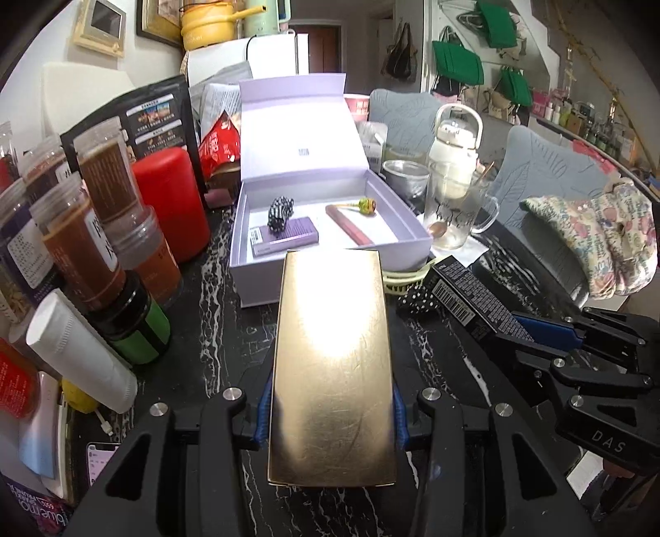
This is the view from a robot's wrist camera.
Tell me the distance from the camera to the point at 266,311.
26.7 cm
If I'm looking through this camera, how far away is the maroon stick @ 348,229?
35.5 cm
Which is the closer of the two, the red canister @ 173,202 or the open lilac gift box @ 295,148?
The red canister
Given 50 cm, is the point at 259,336 nearer the camera than that?
Yes
Tell me how far into the scene the purple case @ 284,241 sits, measured from the camera.
32.6 cm
Quick sanity check: the flat gold box @ 332,363 more than 5 cm out from the camera?
Yes
If I drew a straight line from the flat gold box @ 332,363 to the open lilac gift box @ 295,148, how long would it be?
41.5 cm
Under 21 cm from the camera, the lollipop @ 367,205?
No
